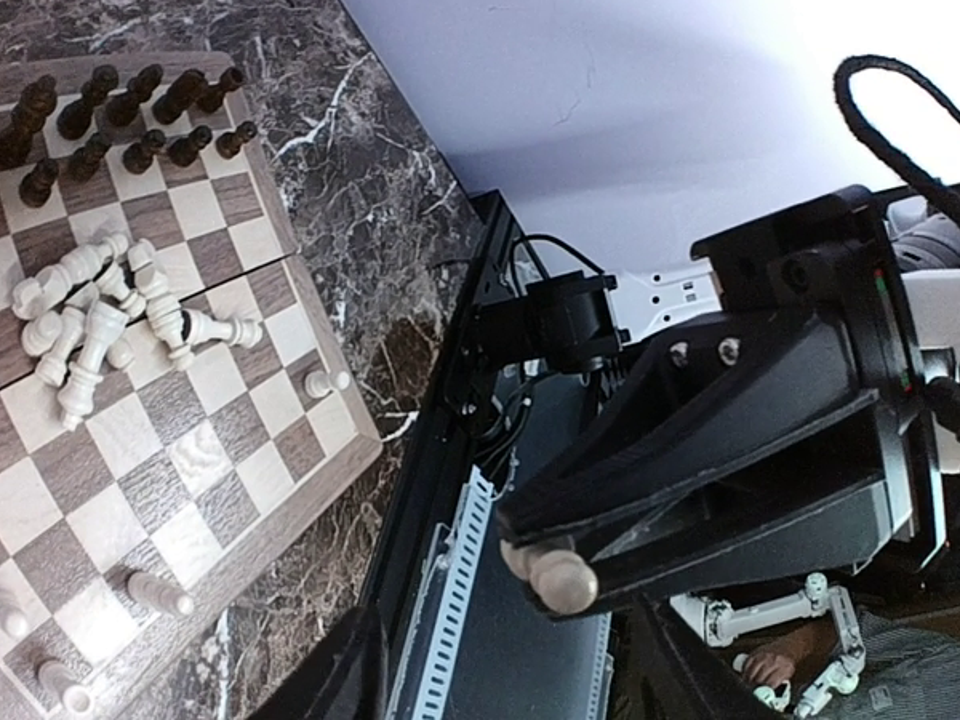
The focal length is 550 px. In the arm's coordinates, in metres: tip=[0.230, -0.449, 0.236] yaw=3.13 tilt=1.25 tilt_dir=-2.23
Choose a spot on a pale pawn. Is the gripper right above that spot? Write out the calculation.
Pale pawn: pixel (52, 368)
Spot straight below the gripper: (106, 566)
Gap right in the picture ≈ -0.045 m
Gap up in the picture ≈ 0.072 m
Picture right, in the arm's axes = (cos(yaw), sin(yaw)) = (cos(3.13), sin(3.13)) = (-1.000, 0.012)
Picture up, in the arm's axes = (-sin(yaw), cos(yaw)) = (-0.012, -1.000)
Move = gap right * picture right + gap up * picture up = -0.045 * (-1.000, 0.012) + 0.072 * (-0.012, -1.000) = (0.044, -0.073) m
Goal = tip + move = (0.230, -0.449) + (0.044, -0.073) = (0.274, -0.522) m
Length of the move = sqrt(0.044^2 + (-0.073)^2) = 0.085 m
Lined up (within 0.02 m)? 0.085 >= 0.02, so no
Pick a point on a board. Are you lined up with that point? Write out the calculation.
Board: pixel (101, 503)
Spot straight below the gripper: (106, 566)
Gap right in the picture ≈ -0.006 m
Gap up in the picture ≈ 0.027 m
Picture right, in the arm's axes = (cos(yaw), sin(yaw)) = (cos(3.13), sin(3.13)) = (-1.000, 0.012)
Picture up, in the arm's axes = (-sin(yaw), cos(yaw)) = (-0.012, -1.000)
Move = gap right * picture right + gap up * picture up = -0.006 * (-1.000, 0.012) + 0.027 * (-0.012, -1.000) = (0.006, -0.027) m
Goal = tip + move = (0.230, -0.449) + (0.006, -0.027) = (0.236, -0.476) m
Length of the move = sqrt(0.006^2 + (-0.027)^2) = 0.028 m
Lined up (within 0.02 m)? 0.028 >= 0.02, so no
